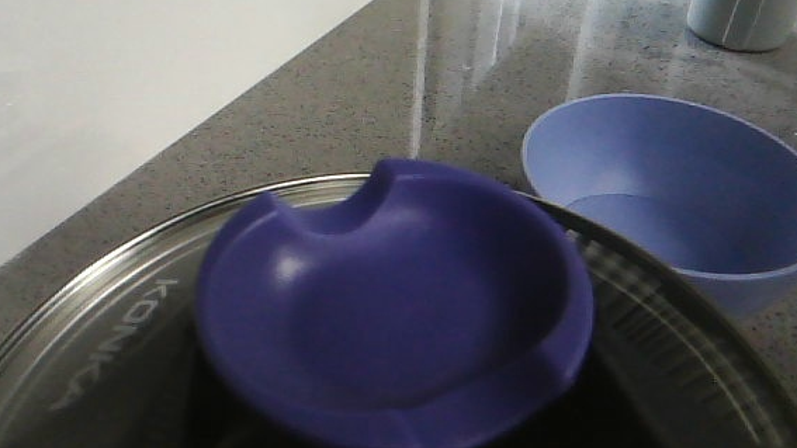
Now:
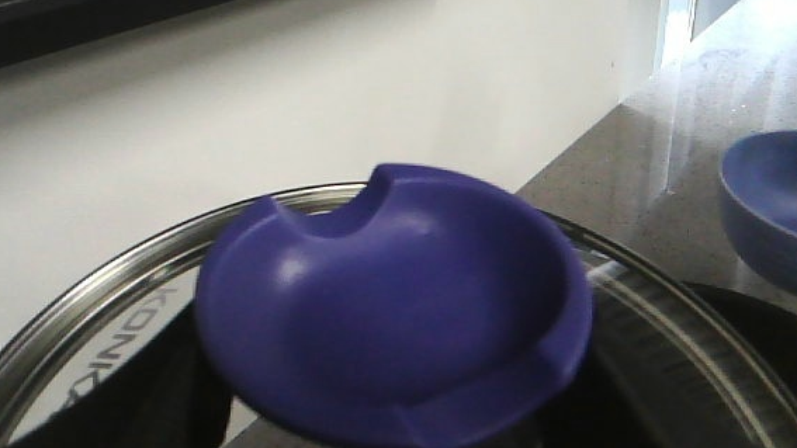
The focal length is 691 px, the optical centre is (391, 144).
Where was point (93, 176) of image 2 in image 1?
out of view
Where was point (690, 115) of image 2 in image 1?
out of view
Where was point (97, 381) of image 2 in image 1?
on the gripper
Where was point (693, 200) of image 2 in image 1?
[492, 76]
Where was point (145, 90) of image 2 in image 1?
out of view
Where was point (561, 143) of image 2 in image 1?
[343, 8]
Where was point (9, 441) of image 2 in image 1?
on the gripper
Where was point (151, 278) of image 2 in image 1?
moved
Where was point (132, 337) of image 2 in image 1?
on the gripper
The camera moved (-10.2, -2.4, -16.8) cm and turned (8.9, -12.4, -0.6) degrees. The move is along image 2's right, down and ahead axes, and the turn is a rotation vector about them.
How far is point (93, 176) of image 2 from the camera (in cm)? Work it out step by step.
In image 1: out of view, so can't triangulate
Depth ~ 34.0 cm
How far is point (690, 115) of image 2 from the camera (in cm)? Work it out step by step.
In image 1: out of view, so can't triangulate
Depth ~ 87.1 cm
